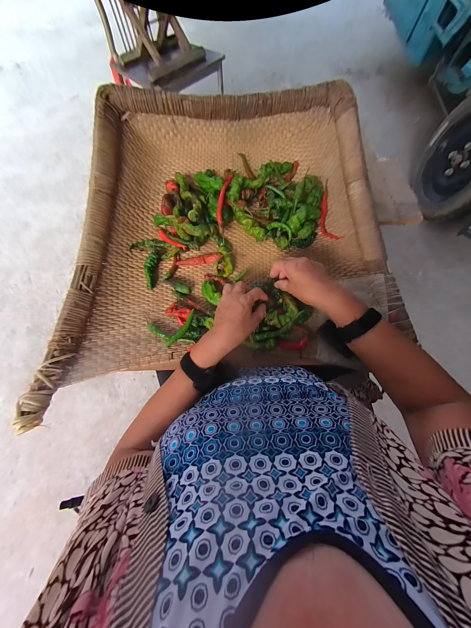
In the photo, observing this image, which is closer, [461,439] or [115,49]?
[461,439]

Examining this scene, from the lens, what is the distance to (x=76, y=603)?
137 millimetres

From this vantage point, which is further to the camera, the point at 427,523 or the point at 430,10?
the point at 430,10

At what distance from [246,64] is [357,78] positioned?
92.5cm

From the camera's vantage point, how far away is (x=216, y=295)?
1.417 ft

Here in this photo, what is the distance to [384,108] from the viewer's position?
147.8 centimetres

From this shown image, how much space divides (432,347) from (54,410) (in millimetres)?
1536

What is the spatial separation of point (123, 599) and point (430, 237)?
1492 millimetres

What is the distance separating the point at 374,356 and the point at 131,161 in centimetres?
64.5

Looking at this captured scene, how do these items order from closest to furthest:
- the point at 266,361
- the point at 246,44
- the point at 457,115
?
the point at 266,361, the point at 457,115, the point at 246,44

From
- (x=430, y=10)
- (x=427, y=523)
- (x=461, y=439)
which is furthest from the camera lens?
(x=430, y=10)

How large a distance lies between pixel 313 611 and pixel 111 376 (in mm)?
914

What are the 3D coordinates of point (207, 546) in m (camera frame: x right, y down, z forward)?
(-0.019, 0.164, 0.146)

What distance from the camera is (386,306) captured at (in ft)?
1.306

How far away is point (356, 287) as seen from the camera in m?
0.434

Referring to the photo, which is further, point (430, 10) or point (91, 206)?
point (430, 10)

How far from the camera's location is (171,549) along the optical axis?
153 millimetres

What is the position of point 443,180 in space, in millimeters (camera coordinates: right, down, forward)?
(975, -626, 972)

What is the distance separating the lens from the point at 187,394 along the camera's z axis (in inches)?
12.05

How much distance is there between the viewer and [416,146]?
47.64 inches

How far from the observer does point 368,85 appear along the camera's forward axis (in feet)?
5.294

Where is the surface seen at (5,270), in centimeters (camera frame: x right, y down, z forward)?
(-113.0, -21.2, 101.6)

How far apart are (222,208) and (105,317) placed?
1.123ft
